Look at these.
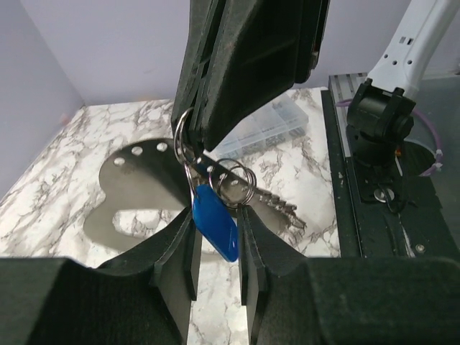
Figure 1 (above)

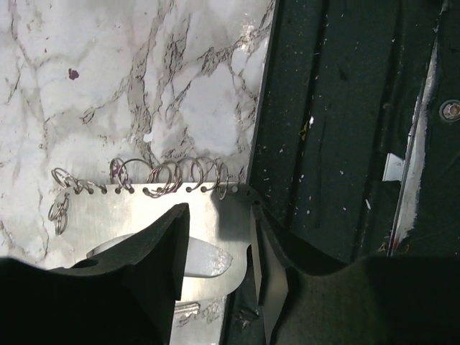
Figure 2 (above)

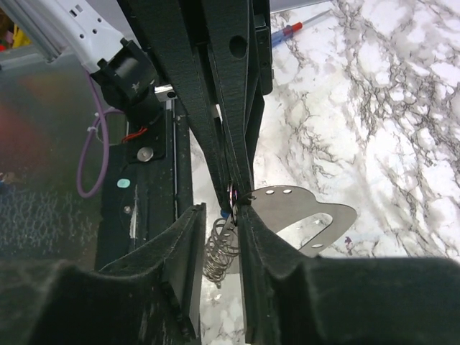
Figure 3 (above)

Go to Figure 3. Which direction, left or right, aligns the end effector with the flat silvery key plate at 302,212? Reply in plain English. Going by the photo, right.
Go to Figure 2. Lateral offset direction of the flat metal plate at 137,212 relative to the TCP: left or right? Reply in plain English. I'm going with left.
